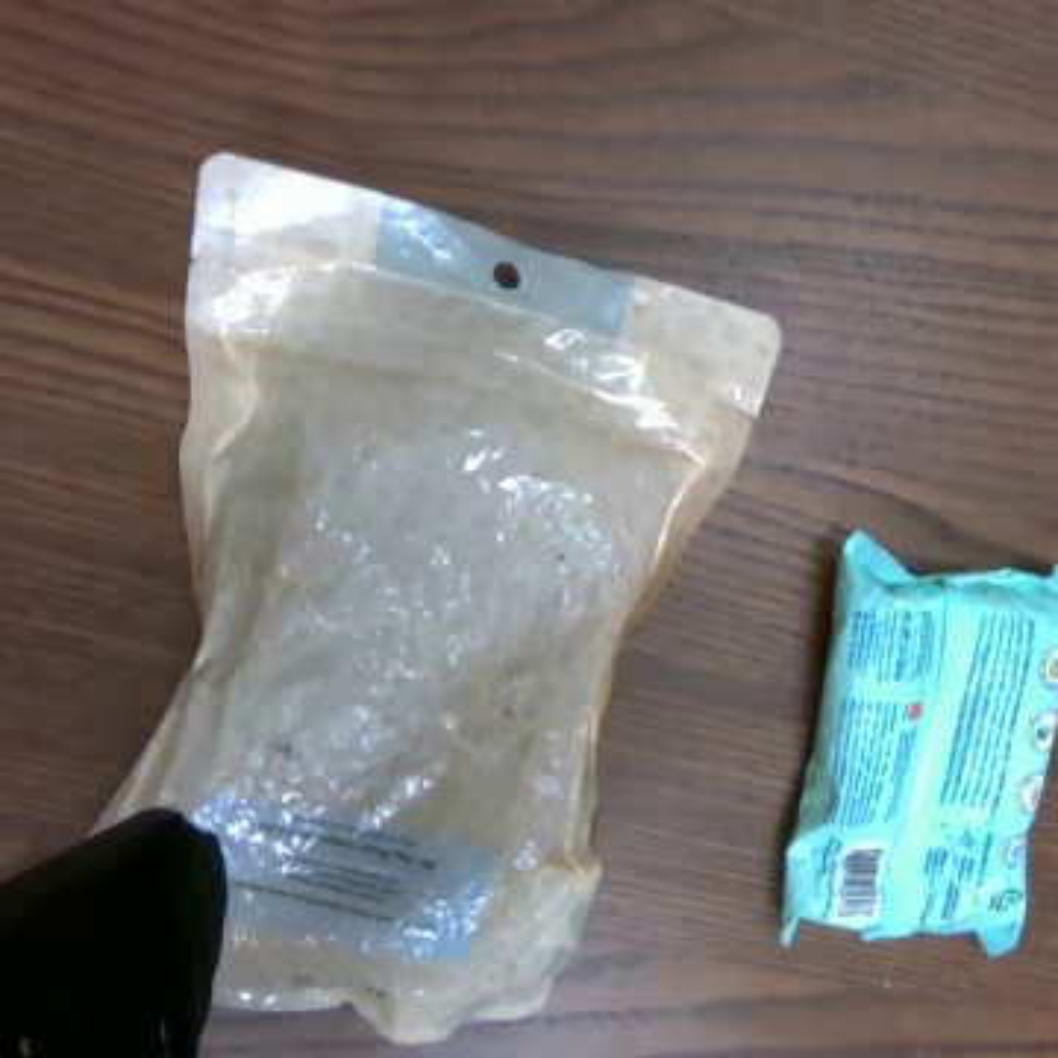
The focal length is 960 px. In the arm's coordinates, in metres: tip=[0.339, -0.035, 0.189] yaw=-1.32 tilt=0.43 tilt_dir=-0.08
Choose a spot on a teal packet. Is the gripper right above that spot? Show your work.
Teal packet: at (956, 642)
Spot straight below the gripper: (565, 624)
Gap right in the image ≈ 0.114 m
Gap up in the image ≈ -0.006 m
Image right, in the arm's axes = (cos(yaw), sin(yaw)) = (cos(-1.32), sin(-1.32)) = (0.248, -0.969)
Image up, in the arm's axes = (-sin(yaw), cos(yaw)) = (0.969, 0.248)
Move = gap right · image right + gap up · image up = 0.114 · (0.248, -0.969) + (-0.006) · (0.969, 0.248) = (0.022, -0.112) m
Target = tip + move = (0.339, -0.035) + (0.022, -0.112) = (0.361, -0.147) m
Distance to move = √(0.022² + (-0.112)²) = 0.114 m
Lined up (within 0.02 m)? 0.114 ≥ 0.02, so no
